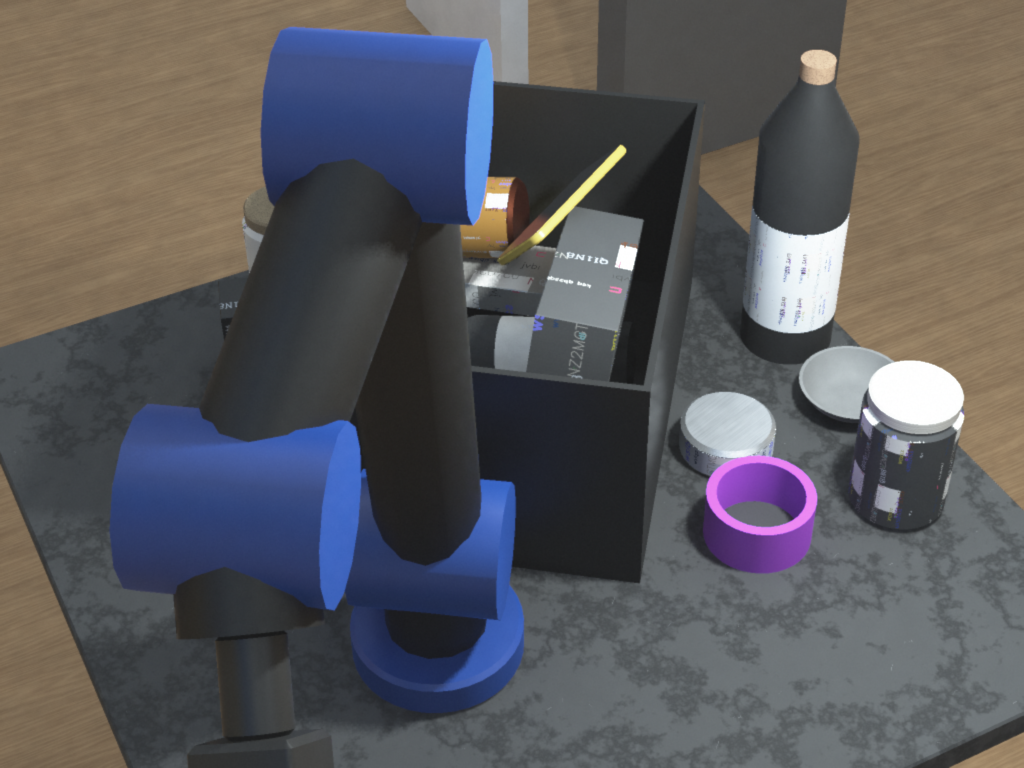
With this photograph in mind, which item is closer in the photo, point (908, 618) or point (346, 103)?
point (346, 103)

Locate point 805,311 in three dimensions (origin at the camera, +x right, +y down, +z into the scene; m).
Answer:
(0.273, -0.067, 1.656)

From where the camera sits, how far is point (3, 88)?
10.941ft

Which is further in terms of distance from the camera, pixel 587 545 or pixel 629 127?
pixel 629 127

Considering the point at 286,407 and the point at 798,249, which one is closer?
the point at 286,407

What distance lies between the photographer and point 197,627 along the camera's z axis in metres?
0.964

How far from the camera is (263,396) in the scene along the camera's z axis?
97.0 centimetres

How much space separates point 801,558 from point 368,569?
40.2cm

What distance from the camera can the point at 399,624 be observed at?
4.554 ft

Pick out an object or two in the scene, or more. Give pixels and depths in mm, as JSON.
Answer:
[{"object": "bowl", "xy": [840, 379], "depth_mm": 1677}, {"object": "can", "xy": [724, 430], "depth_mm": 1585}]

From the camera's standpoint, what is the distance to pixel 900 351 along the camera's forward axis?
2760 millimetres

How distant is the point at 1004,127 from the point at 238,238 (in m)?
1.376

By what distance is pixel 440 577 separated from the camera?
4.329 ft

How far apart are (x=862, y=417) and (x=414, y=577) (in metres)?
0.422

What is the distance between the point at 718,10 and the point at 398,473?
6.230 ft

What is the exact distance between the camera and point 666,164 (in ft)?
5.541

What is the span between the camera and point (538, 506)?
145.9 centimetres

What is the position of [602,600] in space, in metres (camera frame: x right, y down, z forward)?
(0.075, 0.181, 1.487)
